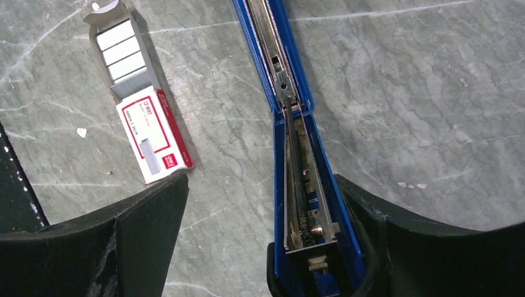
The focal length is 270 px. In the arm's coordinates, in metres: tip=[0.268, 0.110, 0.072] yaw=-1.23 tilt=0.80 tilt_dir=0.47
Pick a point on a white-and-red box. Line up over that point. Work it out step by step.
White-and-red box: at (145, 111)
Where the gripper would land: (272, 164)
Offset right in the image ≈ -0.096 m
Offset up in the image ≈ 0.043 m
Image right, in the arm's axes = (cos(yaw), sin(yaw)) = (cos(-1.23), sin(-1.23)) = (0.334, -0.942)
Image up, in the arm's axes = (-sin(yaw), cos(yaw)) = (0.942, 0.334)
Move = offset right · image right + offset up · image up = -0.096 · (0.334, -0.942) + 0.043 · (0.942, 0.334) = (0.008, 0.105) m
Goal = tip + move = (0.268, 0.110) + (0.008, 0.105) = (0.276, 0.215) m
Distance to move = √(0.008² + 0.105²) = 0.105 m
Lined up to begin with (within 0.02 m)? 0.105 ≥ 0.02, so no
